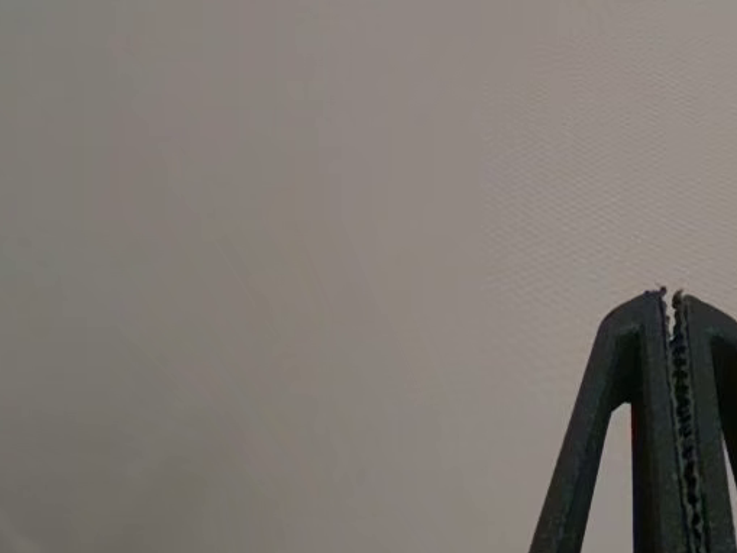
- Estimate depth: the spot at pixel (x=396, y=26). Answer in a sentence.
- Relative to the camera, the spot at pixel (x=396, y=26) sits at a depth of 31.5 centimeters.
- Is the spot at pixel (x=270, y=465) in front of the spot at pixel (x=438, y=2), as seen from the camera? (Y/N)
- N
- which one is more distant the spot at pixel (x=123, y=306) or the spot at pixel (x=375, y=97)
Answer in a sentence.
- Out of the spot at pixel (x=123, y=306) and the spot at pixel (x=375, y=97), the one further from the camera is the spot at pixel (x=123, y=306).
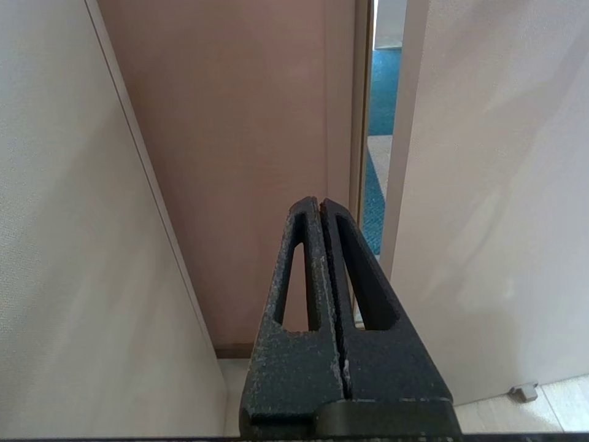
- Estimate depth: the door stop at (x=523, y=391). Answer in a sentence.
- Relative to the camera, the door stop at (x=523, y=391) sits at a depth of 82.3 centimeters.
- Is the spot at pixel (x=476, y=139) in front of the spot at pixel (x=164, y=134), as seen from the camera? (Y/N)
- Y
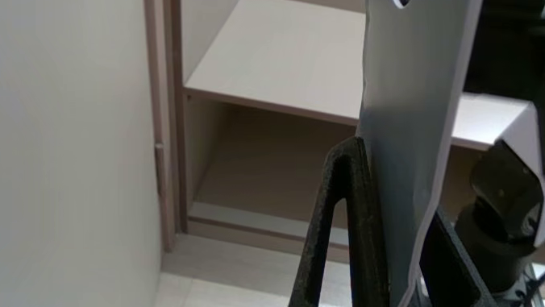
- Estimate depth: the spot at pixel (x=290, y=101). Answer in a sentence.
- Relative to the camera, the spot at pixel (x=290, y=101) sits at a depth of 102.7 centimeters.
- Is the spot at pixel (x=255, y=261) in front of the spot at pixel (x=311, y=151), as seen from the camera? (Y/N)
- Y
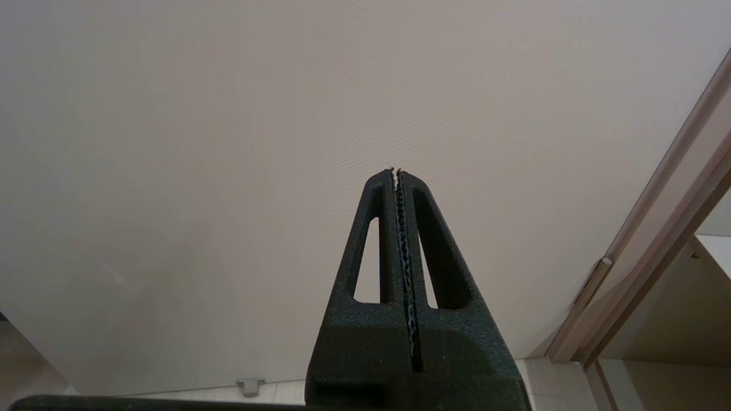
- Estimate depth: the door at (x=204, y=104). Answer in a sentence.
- Relative to the camera, the door at (x=204, y=104) sits at a depth of 31.6 centimeters.
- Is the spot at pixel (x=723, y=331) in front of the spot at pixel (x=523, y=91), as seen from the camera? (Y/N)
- N
